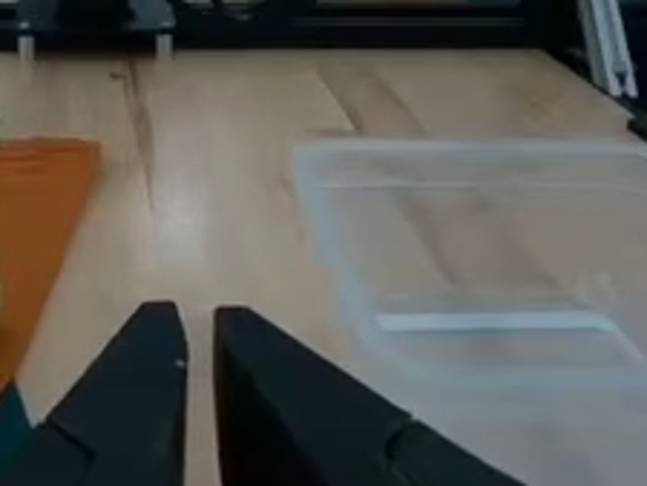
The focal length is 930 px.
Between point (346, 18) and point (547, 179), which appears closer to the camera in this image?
point (547, 179)

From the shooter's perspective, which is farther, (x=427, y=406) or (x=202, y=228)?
(x=202, y=228)

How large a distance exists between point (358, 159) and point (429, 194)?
0.168 ft

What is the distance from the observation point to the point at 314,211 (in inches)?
19.80

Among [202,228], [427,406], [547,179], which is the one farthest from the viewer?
[547,179]

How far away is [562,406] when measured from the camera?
1.278 feet

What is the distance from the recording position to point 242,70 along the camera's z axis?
0.696m

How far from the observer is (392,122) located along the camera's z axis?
634 millimetres

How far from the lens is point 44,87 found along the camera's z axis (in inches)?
24.76

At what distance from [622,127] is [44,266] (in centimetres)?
41.0

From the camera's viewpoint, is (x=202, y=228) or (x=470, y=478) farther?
(x=202, y=228)

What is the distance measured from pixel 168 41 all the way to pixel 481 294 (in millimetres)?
373

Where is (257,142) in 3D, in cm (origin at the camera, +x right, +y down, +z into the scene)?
(-4.3, -6.3, 58.4)

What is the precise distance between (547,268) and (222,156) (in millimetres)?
191

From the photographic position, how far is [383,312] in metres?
0.434

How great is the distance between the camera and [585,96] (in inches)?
28.18

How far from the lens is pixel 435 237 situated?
0.498 meters

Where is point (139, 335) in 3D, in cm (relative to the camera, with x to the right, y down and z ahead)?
(-1.9, 0.9, 9.5)

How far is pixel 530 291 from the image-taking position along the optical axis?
46.3 cm

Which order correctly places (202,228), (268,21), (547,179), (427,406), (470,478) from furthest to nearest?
(268,21) > (547,179) > (202,228) > (427,406) > (470,478)

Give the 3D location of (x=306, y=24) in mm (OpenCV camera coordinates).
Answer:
(-16, -176, 759)

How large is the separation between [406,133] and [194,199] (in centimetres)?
17.0

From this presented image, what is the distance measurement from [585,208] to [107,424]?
501 mm
